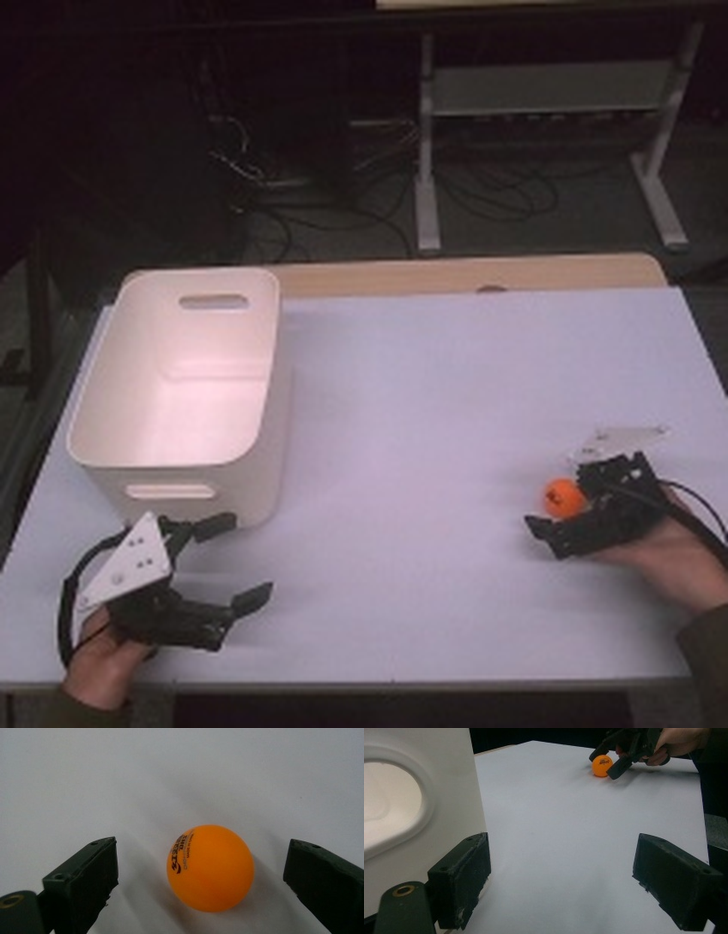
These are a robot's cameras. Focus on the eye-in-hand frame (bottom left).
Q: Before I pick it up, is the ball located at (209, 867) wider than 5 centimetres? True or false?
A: False.
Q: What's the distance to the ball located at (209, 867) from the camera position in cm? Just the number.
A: 7.3
